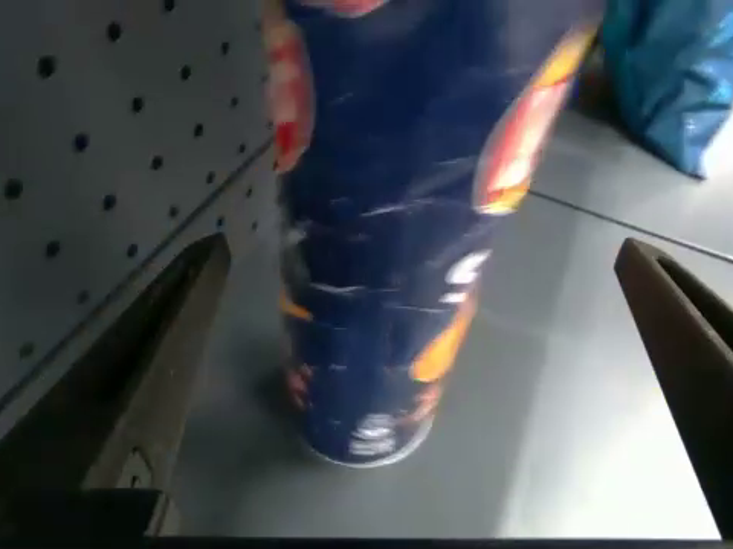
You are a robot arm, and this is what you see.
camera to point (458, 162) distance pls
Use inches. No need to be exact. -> The camera is 4 inches from point (458, 162).
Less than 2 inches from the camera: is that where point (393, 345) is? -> Nope
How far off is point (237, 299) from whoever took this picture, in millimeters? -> That's 243 millimeters.
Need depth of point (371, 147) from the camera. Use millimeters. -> 98 millimeters, roughly.
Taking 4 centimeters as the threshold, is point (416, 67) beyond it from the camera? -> Yep
